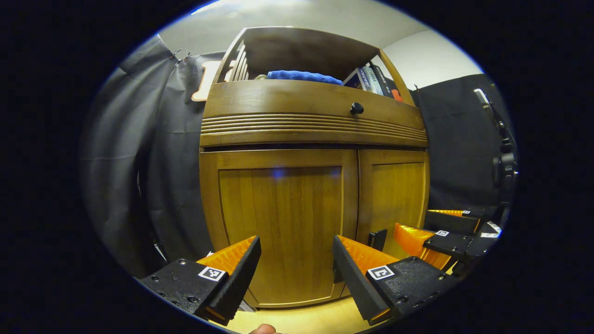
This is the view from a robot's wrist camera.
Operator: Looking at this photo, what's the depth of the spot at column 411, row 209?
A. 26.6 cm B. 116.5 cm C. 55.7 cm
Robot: A.
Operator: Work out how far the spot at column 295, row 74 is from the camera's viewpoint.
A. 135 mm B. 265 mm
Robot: B.
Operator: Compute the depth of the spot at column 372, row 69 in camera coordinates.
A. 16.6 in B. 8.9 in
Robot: A.
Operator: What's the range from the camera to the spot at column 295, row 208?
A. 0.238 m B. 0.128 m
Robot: A.
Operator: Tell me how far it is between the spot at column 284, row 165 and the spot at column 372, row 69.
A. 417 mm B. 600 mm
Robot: B.
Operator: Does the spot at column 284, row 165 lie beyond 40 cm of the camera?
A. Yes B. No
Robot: B.
